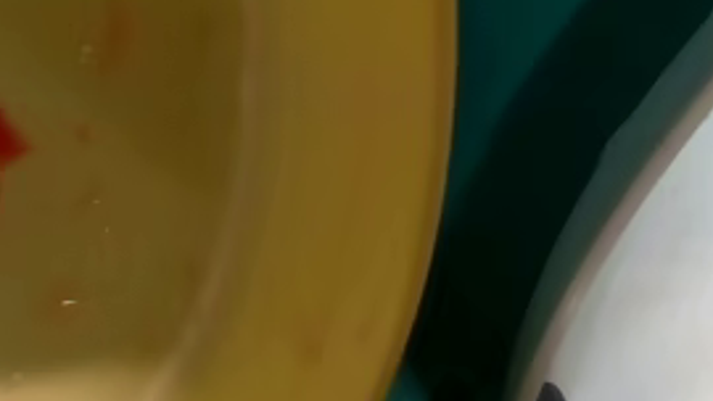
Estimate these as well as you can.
How far does pixel (9, 336) lie from the point of view of this shot?
(1) 6.0 in (2) 3.4 in (3) 10.3 in
=> (2) 3.4 in
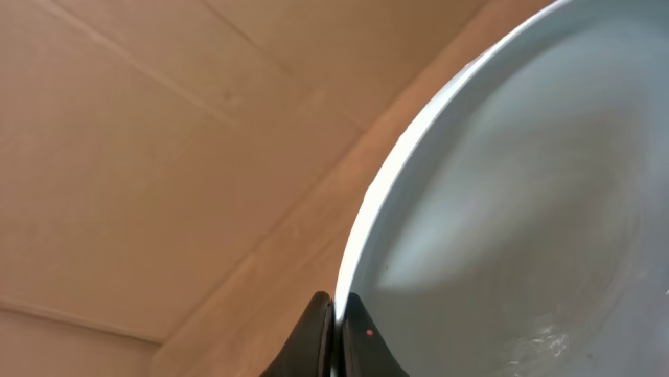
How far does pixel (618, 76) lie from the point of view of this shot?
(1) 3.1 in (2) 4.5 in
=> (2) 4.5 in
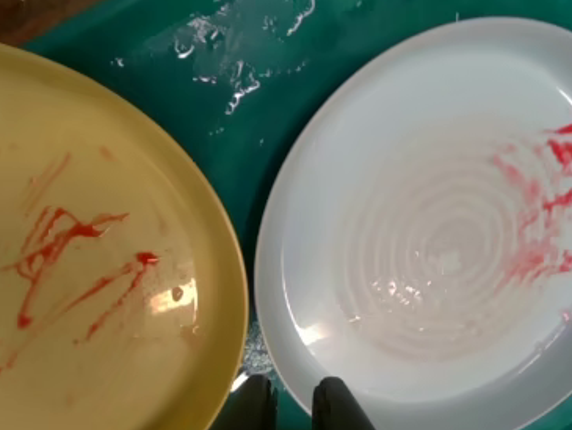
How far does pixel (129, 135) lie from the point of view of this shot?
(1) 12.5 in (2) 6.3 in (3) 3.2 in (4) 1.6 in
=> (2) 6.3 in
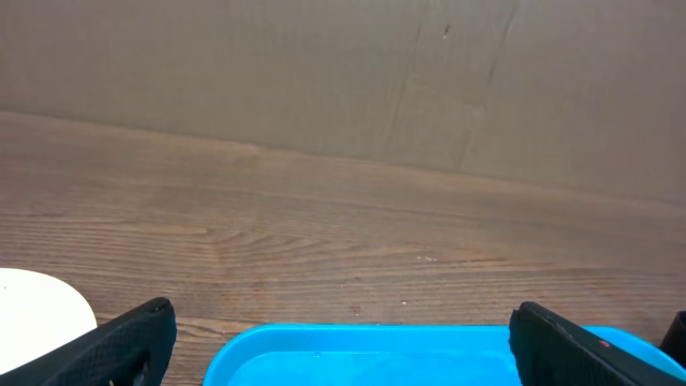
How far does pixel (21, 260) lie from the point of view of this shot?
(1) 26.0 in (2) 12.0 in (3) 122.9 in (4) 56.5 in
=> (2) 12.0 in
